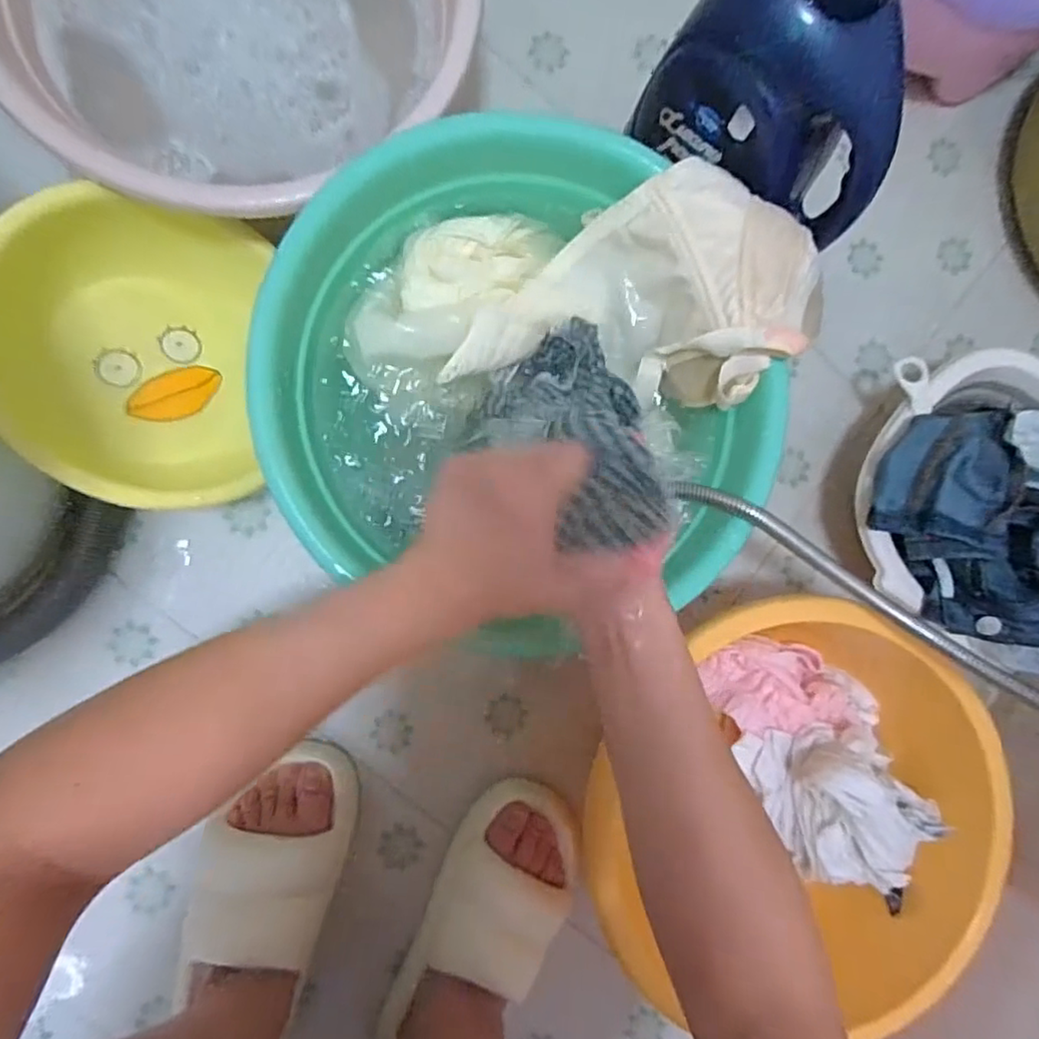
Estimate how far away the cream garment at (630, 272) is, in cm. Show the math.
Edges: (365, 302), (807, 347)
True size ≈ 35.8 cm
Apparent size = √((807 − 365)² + (347 − 302)²) = 444 px
Focal length ≈ 620 px
Depth = focal length × true size / apparent size = 620 × 35.8 / 444 = 50.0 cm
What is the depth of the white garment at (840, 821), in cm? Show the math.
Edges: (732, 748), (915, 855)
True size ≈ 18.2 cm
Apparent size = √((915 − 732)² + (855 − 748)²) = 212 px
Depth = focal length × true size / apparent size = 620 × 18.2 / 212 = 53.2 cm
